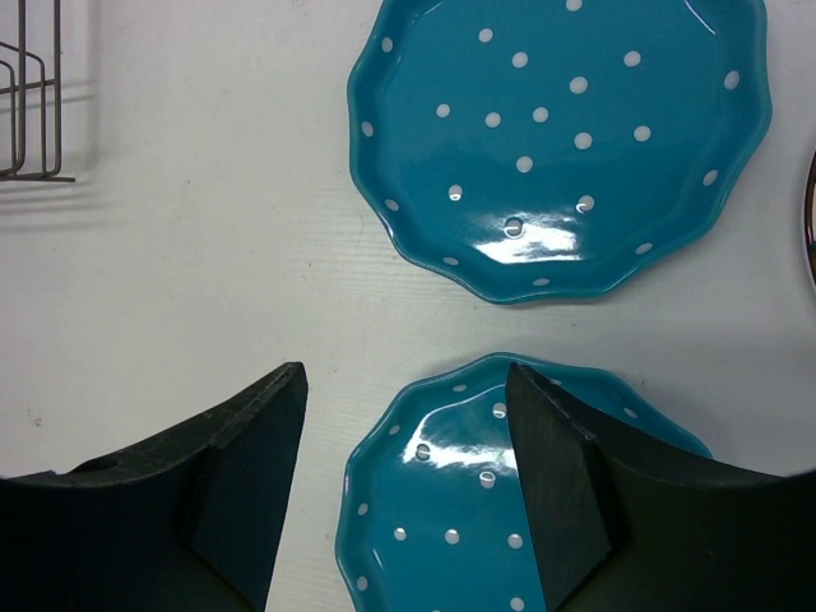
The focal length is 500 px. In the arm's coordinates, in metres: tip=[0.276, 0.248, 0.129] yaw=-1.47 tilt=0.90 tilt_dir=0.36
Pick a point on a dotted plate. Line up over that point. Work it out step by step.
Dotted plate: pixel (545, 145)
Where the gripper would land: (480, 344)
Offset right in the picture ≈ 0.035 m
Offset up in the picture ≈ 0.100 m
Picture right, in the arm's axes = (cos(yaw), sin(yaw)) = (cos(-1.47), sin(-1.47)) = (0.101, -0.995)
Picture up, in the arm's axes = (-sin(yaw), cos(yaw)) = (0.995, 0.101)
Move = offset right * picture right + offset up * picture up = 0.035 * (0.101, -0.995) + 0.100 * (0.995, 0.101) = (0.103, -0.025) m
Goal = tip + move = (0.276, 0.248) + (0.103, -0.025) = (0.379, 0.223) m
Length of the move = sqrt(0.103^2 + (-0.025)^2) = 0.106 m
Lined up before the move (within 0.02 m)? 0.106 >= 0.02, so no
